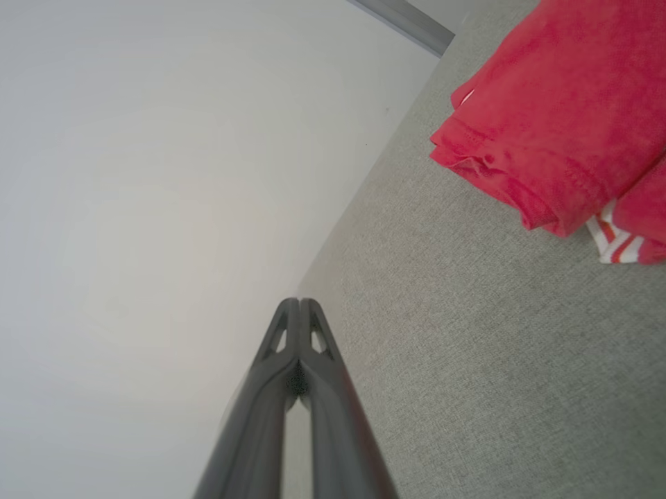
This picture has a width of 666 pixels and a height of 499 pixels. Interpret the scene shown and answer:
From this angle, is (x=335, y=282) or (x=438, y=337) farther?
(x=335, y=282)

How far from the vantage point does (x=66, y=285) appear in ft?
1.946

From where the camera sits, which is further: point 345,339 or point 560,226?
point 345,339

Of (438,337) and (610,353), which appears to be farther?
(438,337)

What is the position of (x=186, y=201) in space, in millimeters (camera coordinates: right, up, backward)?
(-266, 87, -599)

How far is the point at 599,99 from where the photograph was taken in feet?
0.482

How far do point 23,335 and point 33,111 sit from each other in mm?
421

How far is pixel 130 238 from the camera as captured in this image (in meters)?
0.588

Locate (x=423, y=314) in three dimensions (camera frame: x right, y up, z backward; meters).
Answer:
(0.061, -0.045, -0.240)

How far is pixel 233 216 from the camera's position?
615 millimetres

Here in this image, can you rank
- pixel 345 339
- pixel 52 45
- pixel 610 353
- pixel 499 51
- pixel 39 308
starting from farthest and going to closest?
pixel 39 308 → pixel 52 45 → pixel 345 339 → pixel 499 51 → pixel 610 353

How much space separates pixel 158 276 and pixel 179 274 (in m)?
0.042

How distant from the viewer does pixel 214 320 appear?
0.666 m

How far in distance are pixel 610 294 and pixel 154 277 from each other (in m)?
0.653

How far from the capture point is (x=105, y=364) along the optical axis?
665 mm

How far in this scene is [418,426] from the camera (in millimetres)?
215

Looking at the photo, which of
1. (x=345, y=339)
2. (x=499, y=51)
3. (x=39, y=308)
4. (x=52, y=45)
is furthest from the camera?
(x=39, y=308)

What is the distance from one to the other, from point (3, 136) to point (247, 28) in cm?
43.7

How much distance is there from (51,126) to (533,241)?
671 mm

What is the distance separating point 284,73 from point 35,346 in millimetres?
698

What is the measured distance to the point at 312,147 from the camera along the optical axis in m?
0.614

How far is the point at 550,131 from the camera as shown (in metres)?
0.165

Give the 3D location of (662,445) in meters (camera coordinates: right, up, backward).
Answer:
(0.115, -0.069, -0.125)
